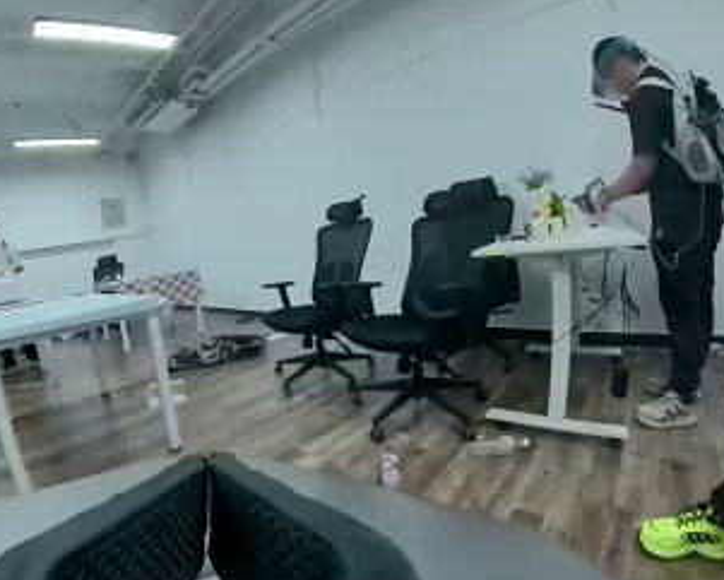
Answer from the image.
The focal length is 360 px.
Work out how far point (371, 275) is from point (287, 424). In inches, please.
77.4 in.

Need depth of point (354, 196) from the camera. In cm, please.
344.9 cm.

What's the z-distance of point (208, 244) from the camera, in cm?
499.1 cm.

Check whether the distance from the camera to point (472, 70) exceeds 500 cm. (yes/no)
No.

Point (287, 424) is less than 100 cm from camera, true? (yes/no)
No.

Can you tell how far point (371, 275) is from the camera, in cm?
351.9 cm.

